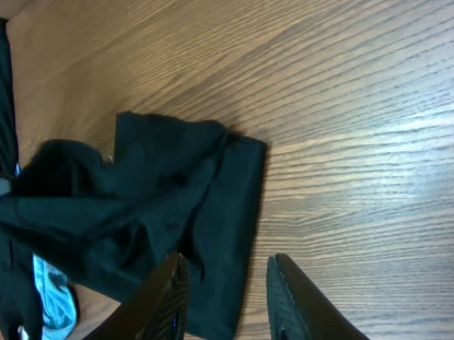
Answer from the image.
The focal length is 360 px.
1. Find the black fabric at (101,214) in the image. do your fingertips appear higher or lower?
lower
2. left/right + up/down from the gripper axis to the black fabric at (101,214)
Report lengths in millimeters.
157 millimeters to the left / 195 millimeters down
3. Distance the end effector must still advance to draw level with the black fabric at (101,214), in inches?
about 11.5 inches
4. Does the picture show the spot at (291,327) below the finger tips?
yes
